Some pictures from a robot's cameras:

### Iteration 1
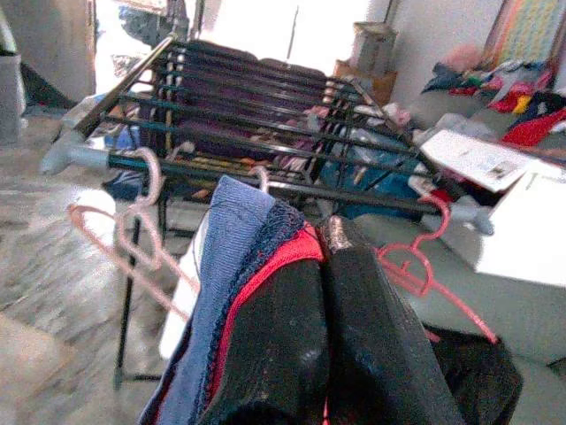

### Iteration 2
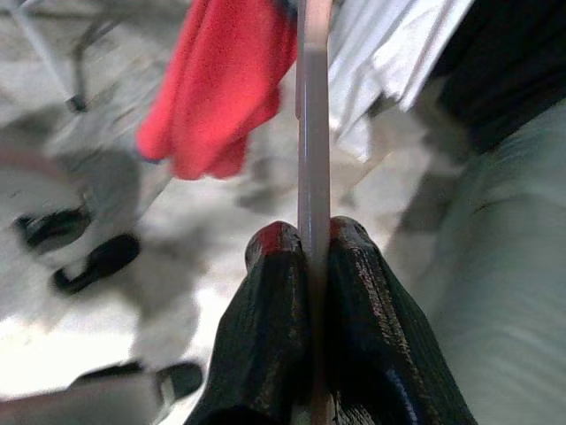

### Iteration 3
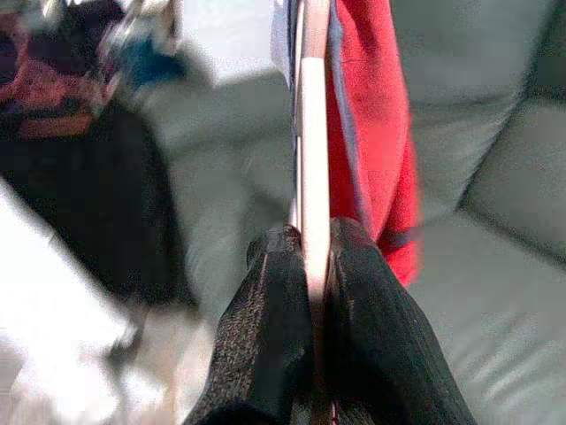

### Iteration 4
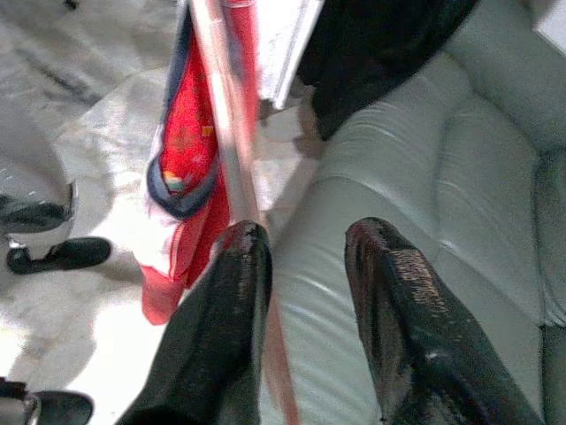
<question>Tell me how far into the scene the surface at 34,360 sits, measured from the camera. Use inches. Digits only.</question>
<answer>26.6</answer>
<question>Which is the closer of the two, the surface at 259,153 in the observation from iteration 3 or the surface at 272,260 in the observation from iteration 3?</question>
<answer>surface at 272,260 in the observation from iteration 3</answer>
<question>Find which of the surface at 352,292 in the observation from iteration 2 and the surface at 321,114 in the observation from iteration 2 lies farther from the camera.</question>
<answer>surface at 321,114 in the observation from iteration 2</answer>
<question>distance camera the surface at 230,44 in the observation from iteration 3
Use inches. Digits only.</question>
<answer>37.2</answer>
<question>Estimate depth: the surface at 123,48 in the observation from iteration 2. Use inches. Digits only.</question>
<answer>37.9</answer>
